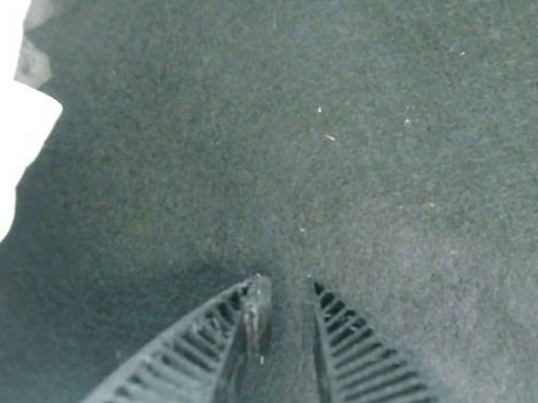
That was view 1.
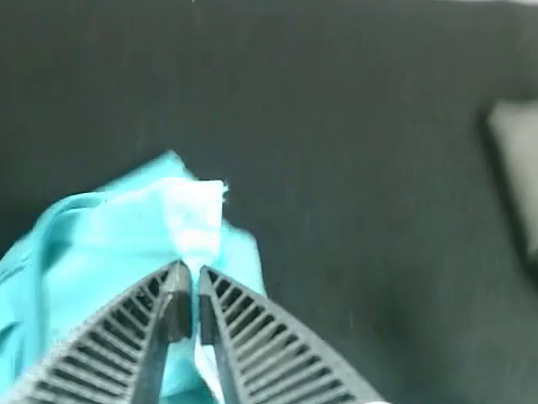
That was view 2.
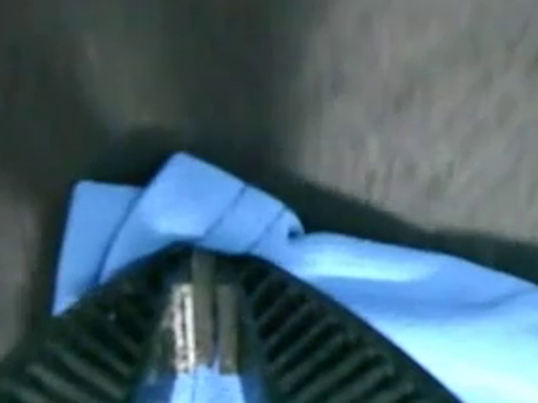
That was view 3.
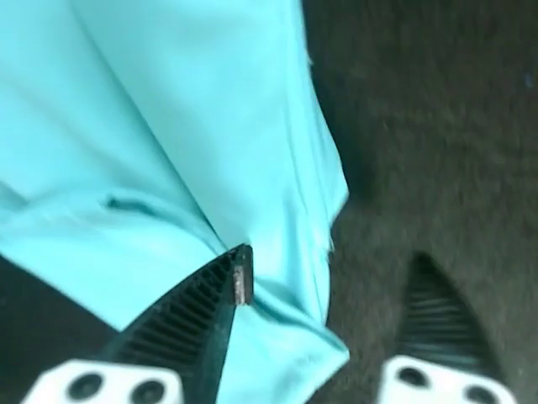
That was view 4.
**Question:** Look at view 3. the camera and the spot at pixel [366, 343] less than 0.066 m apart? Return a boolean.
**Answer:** false

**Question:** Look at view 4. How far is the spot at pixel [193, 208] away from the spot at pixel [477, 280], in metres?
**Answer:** 0.119 m

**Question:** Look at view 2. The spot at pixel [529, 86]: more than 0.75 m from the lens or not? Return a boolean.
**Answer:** false

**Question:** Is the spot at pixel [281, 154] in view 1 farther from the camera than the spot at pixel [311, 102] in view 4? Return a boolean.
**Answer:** true

